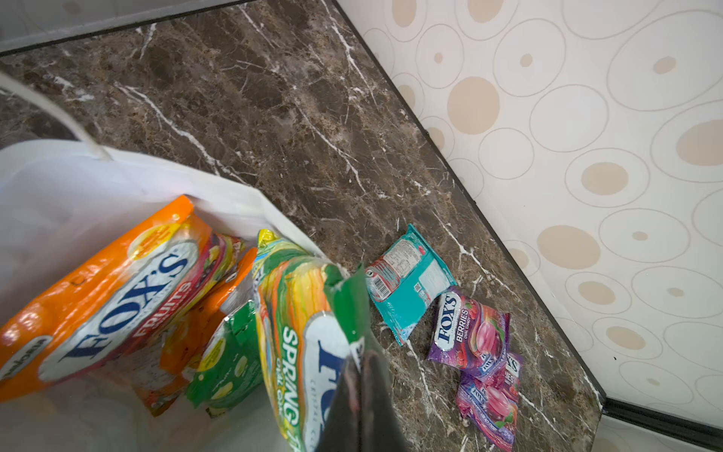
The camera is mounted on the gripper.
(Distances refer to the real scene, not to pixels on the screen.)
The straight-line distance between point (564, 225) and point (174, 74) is 73.3 centimeters.
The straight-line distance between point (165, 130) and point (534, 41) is 56.5 centimeters.
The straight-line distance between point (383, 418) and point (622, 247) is 60.5 centimeters.
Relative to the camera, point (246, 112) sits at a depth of 41.7 centimeters.
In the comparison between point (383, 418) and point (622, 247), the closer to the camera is point (383, 418).
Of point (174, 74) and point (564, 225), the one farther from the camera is point (564, 225).
